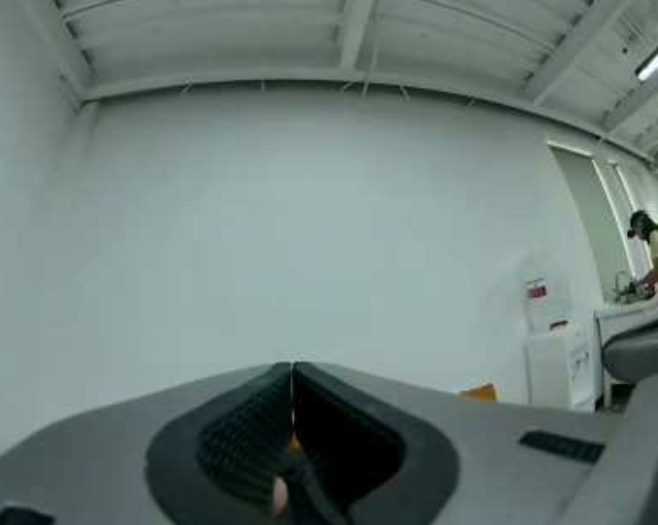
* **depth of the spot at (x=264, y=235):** 1.3 metres
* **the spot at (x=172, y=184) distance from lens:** 1.2 metres
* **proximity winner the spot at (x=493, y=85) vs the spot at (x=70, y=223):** the spot at (x=70, y=223)
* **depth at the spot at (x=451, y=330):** 1.3 metres
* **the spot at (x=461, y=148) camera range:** 1.7 metres
